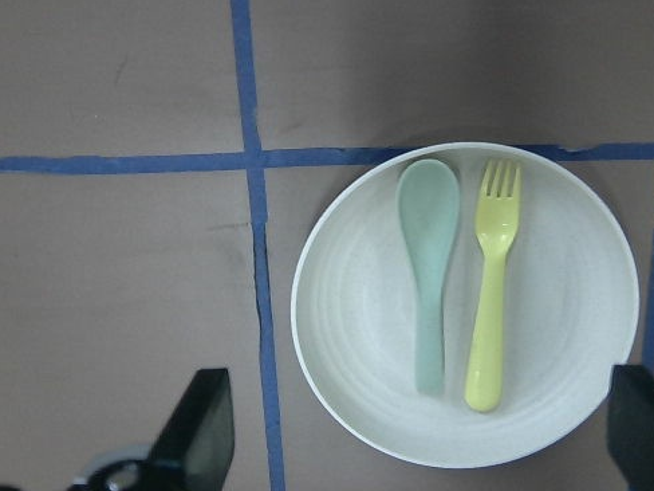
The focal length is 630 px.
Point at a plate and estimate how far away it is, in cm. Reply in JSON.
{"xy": [570, 299], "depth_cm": 38.6}
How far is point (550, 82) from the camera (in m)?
0.349
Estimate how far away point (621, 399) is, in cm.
13.7
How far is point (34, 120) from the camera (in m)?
0.350
